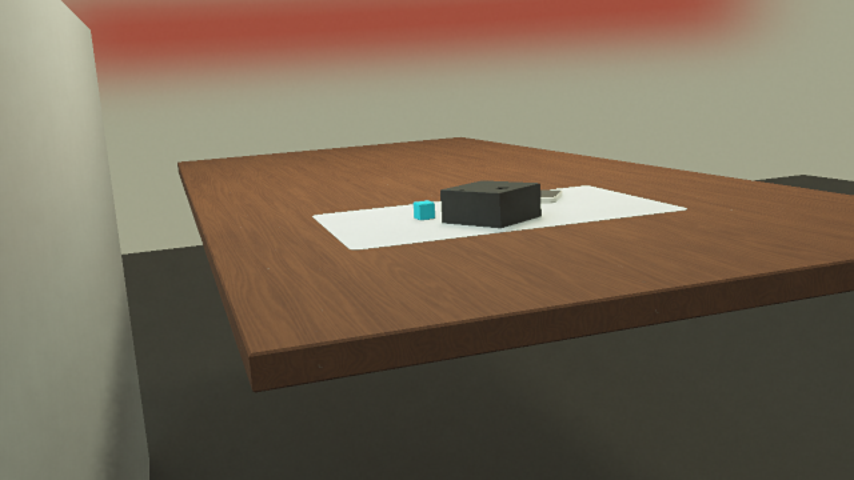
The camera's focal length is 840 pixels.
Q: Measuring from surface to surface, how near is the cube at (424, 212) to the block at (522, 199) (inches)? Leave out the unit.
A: 1.1
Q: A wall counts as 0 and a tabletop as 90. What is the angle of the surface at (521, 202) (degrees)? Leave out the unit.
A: 0
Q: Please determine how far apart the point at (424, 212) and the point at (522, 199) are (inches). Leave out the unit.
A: 5.2
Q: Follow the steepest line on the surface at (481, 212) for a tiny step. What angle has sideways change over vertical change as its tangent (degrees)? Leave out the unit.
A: 0
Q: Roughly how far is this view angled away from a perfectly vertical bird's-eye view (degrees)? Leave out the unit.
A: 79
